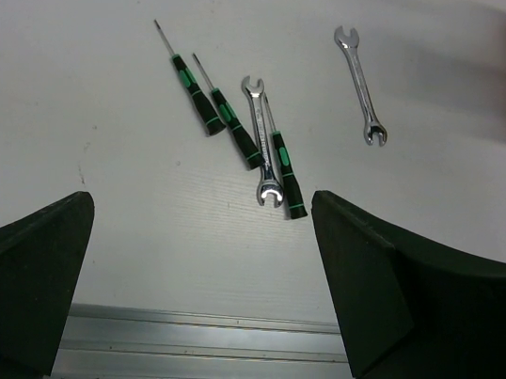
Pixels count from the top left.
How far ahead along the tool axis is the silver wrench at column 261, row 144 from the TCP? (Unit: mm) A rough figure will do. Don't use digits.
one hundred eighty-eight millimetres
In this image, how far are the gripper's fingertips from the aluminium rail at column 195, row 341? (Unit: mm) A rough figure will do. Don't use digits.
two hundred sixty-four millimetres
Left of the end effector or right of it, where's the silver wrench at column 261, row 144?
right
